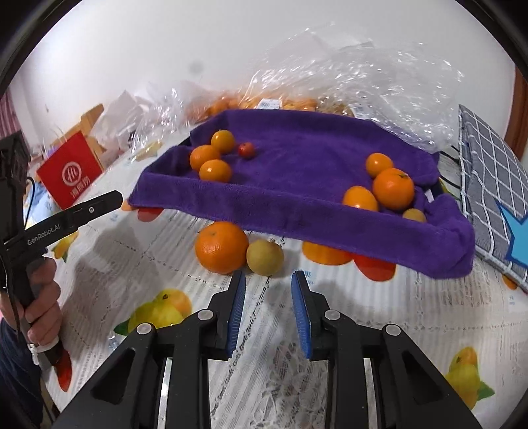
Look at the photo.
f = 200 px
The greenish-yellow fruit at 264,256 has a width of 3 cm.
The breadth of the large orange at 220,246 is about 4 cm.
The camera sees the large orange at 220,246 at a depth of 14 cm.
